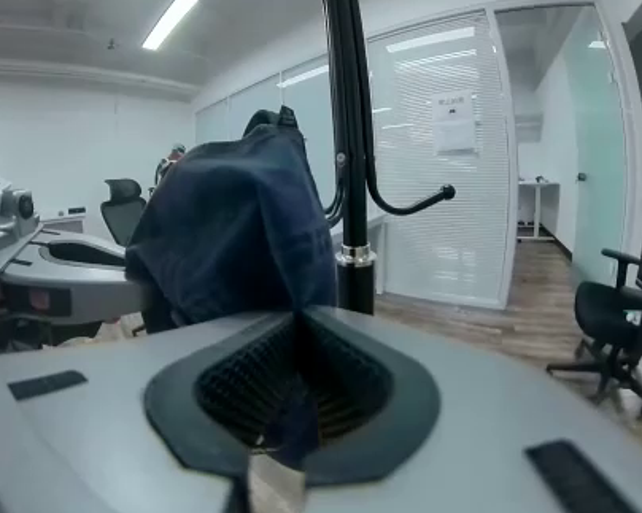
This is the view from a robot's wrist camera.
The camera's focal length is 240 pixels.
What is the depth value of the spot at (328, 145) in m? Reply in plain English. The range from the camera to the spot at (328, 145) is 2.24 m.
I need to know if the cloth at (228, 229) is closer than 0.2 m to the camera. yes
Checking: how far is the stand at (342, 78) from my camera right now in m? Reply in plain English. The camera's distance to the stand at (342, 78) comes out to 0.24 m.
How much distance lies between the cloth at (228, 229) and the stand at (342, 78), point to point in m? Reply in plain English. Measured in 3D, the distance from the cloth at (228, 229) to the stand at (342, 78) is 0.25 m.
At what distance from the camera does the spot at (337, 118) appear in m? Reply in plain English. The photo places the spot at (337, 118) at a depth of 0.25 m.
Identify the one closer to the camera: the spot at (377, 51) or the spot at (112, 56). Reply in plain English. Measured from the camera, the closer of the spot at (377, 51) and the spot at (112, 56) is the spot at (377, 51).
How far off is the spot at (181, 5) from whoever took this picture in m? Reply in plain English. Measured from the camera, the spot at (181, 5) is 1.31 m away.
